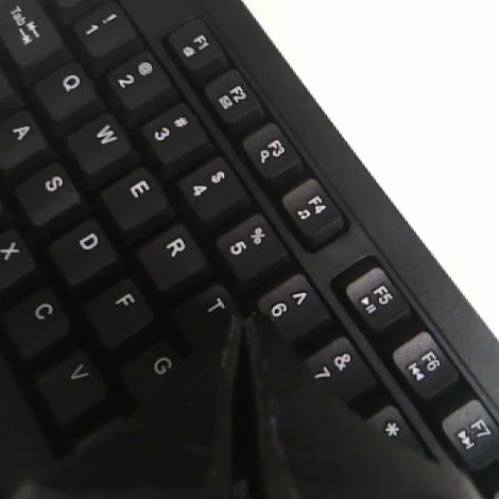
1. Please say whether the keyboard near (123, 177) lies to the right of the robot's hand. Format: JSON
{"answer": false}
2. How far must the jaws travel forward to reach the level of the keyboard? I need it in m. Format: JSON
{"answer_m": 0.039}
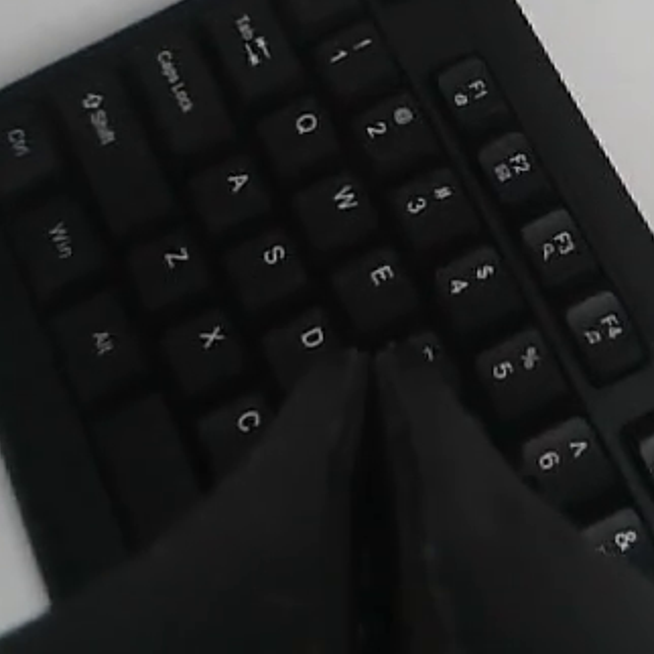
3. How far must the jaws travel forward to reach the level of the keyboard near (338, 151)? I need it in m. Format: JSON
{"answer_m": 0.107}
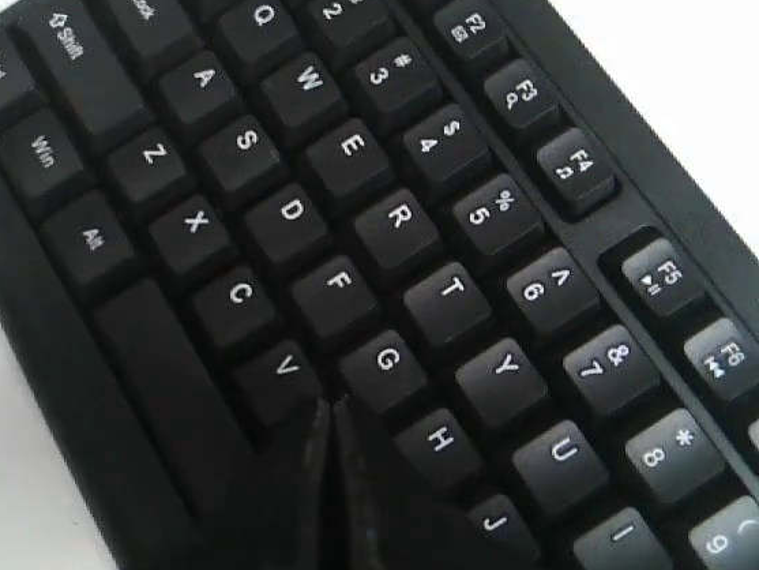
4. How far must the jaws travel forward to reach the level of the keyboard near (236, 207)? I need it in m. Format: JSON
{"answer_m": 0.045}
